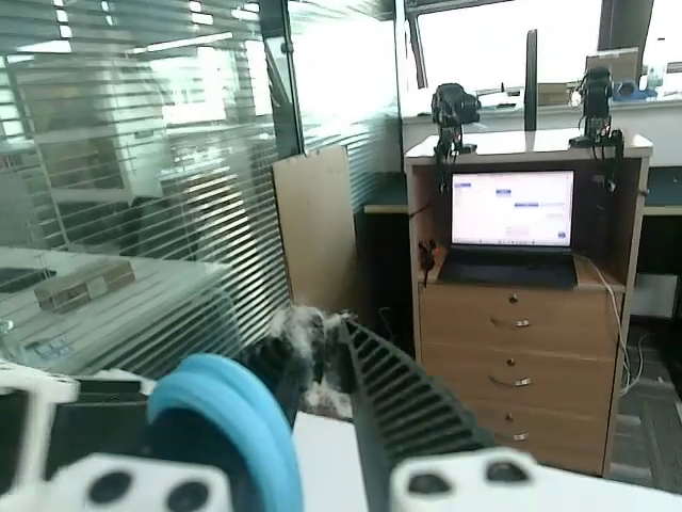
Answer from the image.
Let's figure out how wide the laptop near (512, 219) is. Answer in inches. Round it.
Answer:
13 inches
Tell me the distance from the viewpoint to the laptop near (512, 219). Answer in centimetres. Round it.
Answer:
139 centimetres
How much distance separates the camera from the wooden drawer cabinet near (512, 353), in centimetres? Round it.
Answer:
130 centimetres
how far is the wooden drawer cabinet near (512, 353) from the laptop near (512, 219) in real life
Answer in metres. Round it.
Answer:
0.38 metres
